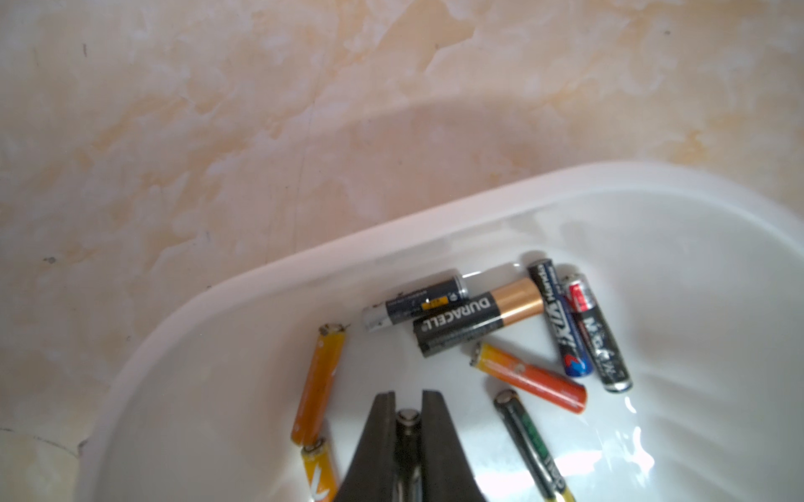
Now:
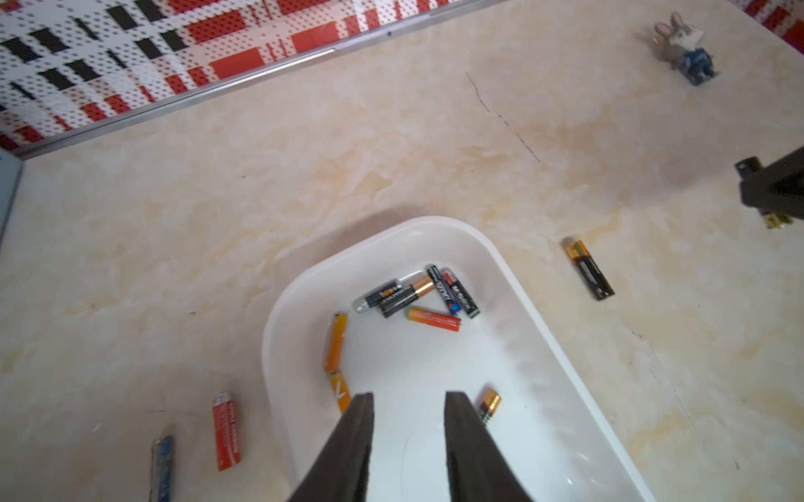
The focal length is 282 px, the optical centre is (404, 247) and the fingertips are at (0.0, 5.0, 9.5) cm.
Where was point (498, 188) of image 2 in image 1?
[721, 89]
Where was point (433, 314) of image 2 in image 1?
[530, 370]
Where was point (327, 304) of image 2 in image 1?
[312, 308]
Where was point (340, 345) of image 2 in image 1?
[327, 393]
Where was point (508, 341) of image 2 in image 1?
[686, 455]
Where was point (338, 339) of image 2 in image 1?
[324, 381]
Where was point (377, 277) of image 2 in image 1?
[420, 266]
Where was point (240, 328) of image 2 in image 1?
[140, 306]
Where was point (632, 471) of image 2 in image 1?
out of view
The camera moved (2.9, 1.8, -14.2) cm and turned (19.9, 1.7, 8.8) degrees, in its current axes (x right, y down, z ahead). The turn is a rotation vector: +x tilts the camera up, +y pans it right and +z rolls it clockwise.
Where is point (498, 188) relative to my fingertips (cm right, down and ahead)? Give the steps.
Same point in image 1: (721, 89)
Lens distortion: small
With the camera's turn undone = (721, 89) rotated by (-19.9, -1.7, -8.8) degrees = (646, 166)
Parallax in x = 646 - 498 = 148 px
Pixels from centre = 646 - 404 = 242 px
Depth = (focal length * move right - pixels from centre * move ahead) / parallax = (282 * 2.9 - 242 * (-14.2)) / 148 = (817.8 - (-3436.4)) / 148 = 4254.2 / 148 = 28.7 cm
Right of the camera ≈ 9.6 cm
Down from the camera ≈ -5.6 cm
From the fingertips = (right, down, depth) - fingertips = (9.6, -5.6, 28.7) - (0.0, 5.0, 9.5) = (9.6, -10.6, 19.2) cm
Between the fingers? no
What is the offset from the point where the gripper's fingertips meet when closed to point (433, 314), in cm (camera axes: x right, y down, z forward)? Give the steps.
Same point in image 1: (530, 370)
Lens distortion: small
With the camera's turn undone = (530, 370) rotated by (-19.9, -1.7, -8.8) degrees = (579, 482)
Parallax in y = 482 - 314 = 168 px
Pixels from centre = 482 - 247 = 235 px
Depth = (focal length * move down - pixels from centre * move ahead) / parallax = (282 * 1.8 - 235 * (-14.2)) / 168 = (507.6 - (-3337)) / 168 = 3844.6 / 168 = 22.9 cm
Right of the camera ≈ 2.4 cm
Down from the camera ≈ 5.1 cm
From the fingertips = (right, down, depth) - fingertips = (2.4, 5.1, 22.9) - (0.0, 5.0, 9.5) = (2.4, 0.1, 13.4) cm
Between the fingers? no
